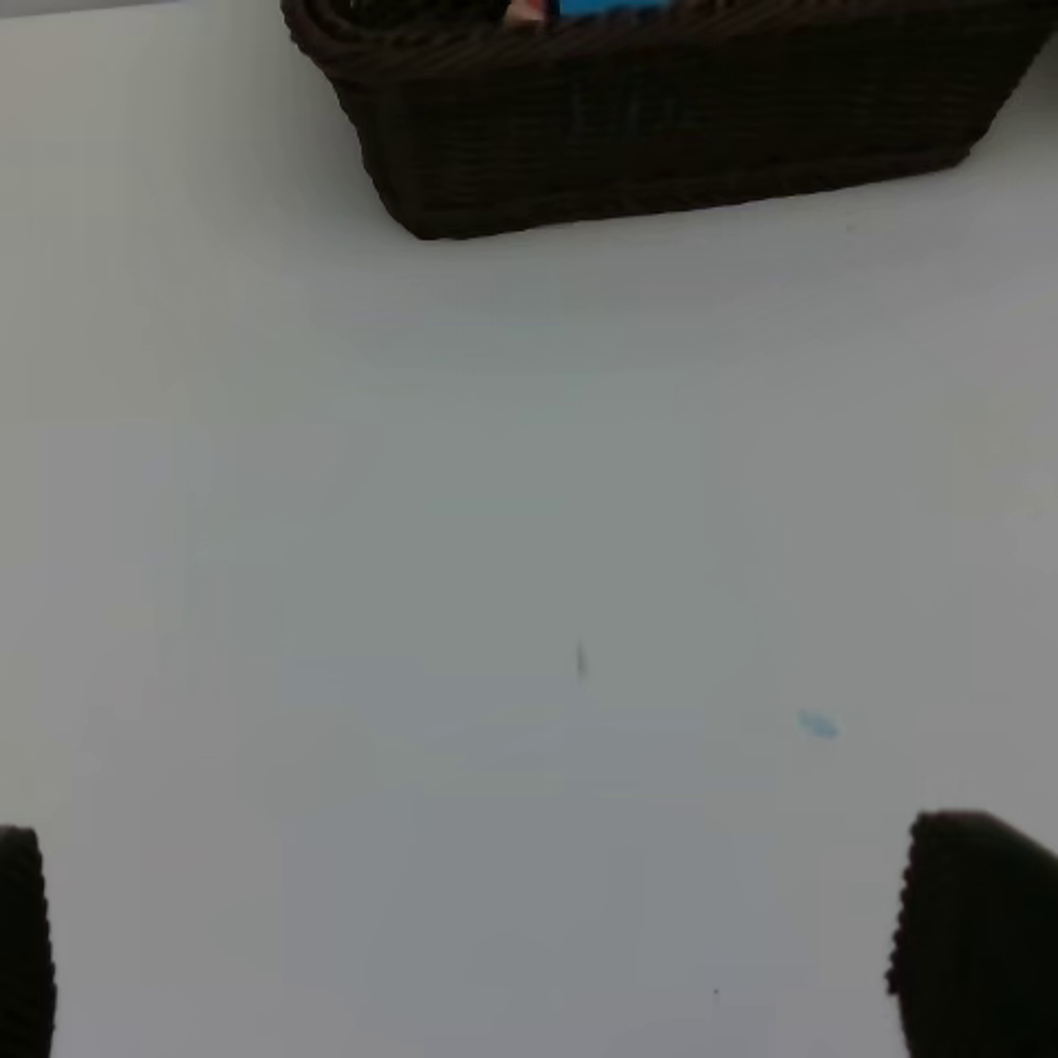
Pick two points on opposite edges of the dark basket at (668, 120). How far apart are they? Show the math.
Physical size ≈ 22.9 cm
Opposite edges: (349, 120), (992, 120)
Size in the image = 992 − 349 = 643 px
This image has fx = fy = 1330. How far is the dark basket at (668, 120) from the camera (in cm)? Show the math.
Distance = focal length × physical size ÷ size in the image = 1330 × 22.9 ÷ 643 = 47.4 cm
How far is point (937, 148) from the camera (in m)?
0.489
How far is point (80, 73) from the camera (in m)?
0.580
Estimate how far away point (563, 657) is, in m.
0.385
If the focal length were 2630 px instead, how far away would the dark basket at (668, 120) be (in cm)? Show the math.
Distance = focal length × physical size ÷ size in the image = 2630 × 22.9 ÷ 643 = 93.7 cm
